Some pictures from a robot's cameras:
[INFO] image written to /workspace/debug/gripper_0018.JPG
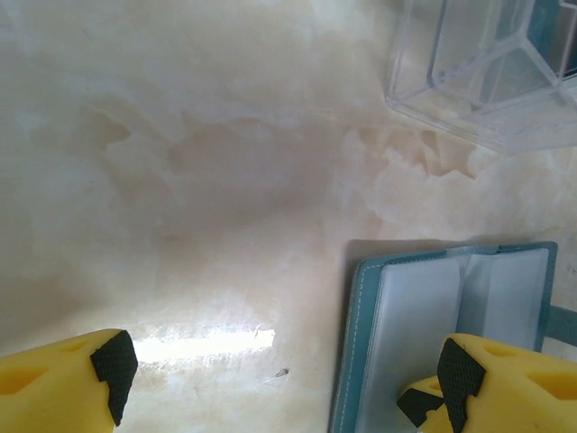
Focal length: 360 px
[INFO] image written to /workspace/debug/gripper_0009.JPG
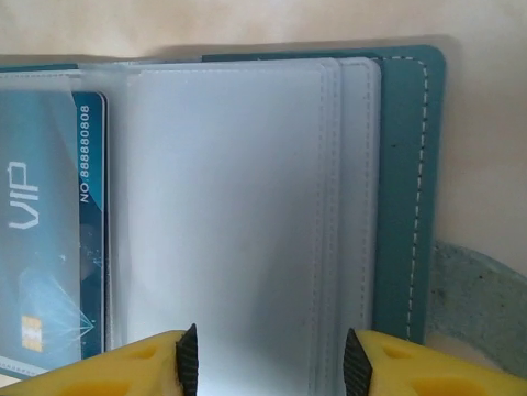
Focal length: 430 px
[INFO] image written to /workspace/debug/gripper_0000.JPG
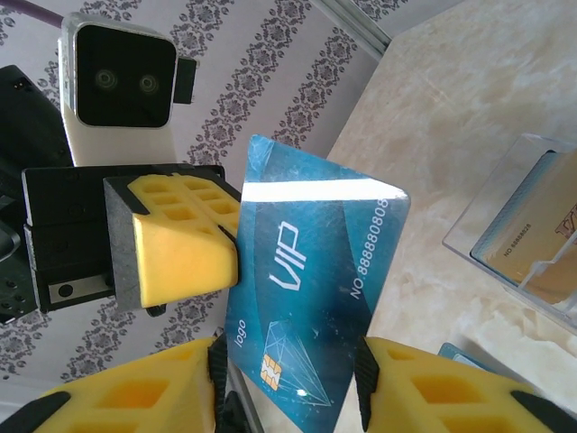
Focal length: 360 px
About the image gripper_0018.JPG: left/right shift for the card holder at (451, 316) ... 8.3 centimetres to the right
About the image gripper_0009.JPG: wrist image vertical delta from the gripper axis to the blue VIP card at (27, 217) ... 0.9 centimetres up
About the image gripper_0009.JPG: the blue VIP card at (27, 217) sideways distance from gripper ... 7.2 centimetres to the left
